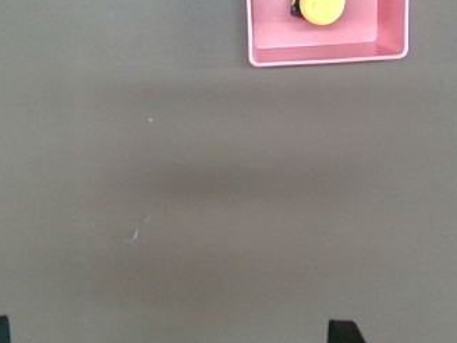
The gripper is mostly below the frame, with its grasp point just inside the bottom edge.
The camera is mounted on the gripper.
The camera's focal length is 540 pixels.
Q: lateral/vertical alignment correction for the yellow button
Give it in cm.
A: Translate 11.1 cm right and 14.1 cm up.
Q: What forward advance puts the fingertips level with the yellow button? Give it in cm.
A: Approx. 31.9 cm.
